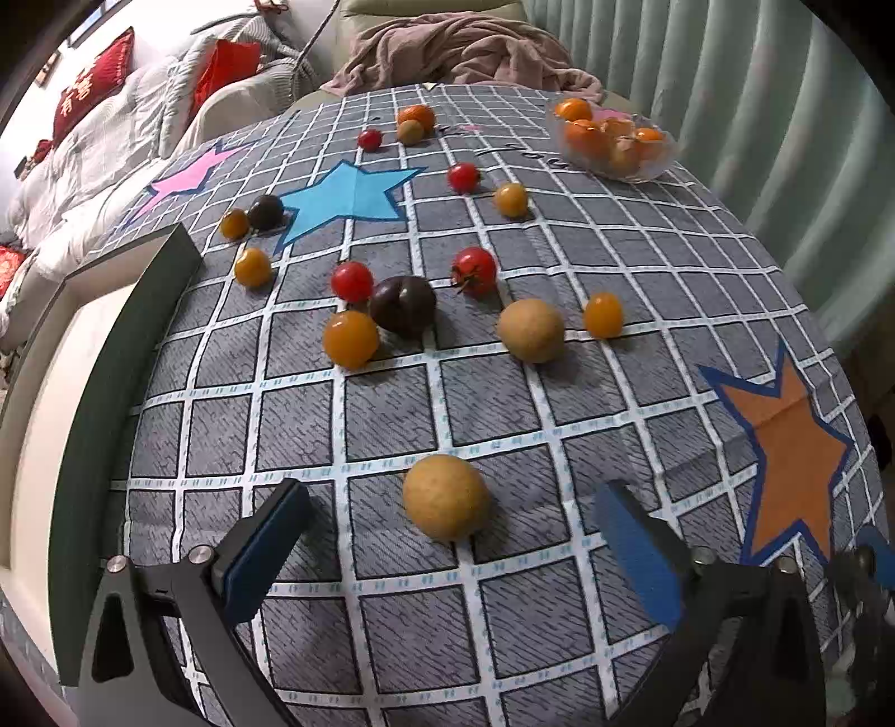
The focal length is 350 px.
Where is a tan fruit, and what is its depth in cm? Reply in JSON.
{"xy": [446, 496], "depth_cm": 9.3}
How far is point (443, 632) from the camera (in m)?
0.089
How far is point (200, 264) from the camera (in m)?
0.186
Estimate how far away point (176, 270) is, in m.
0.162
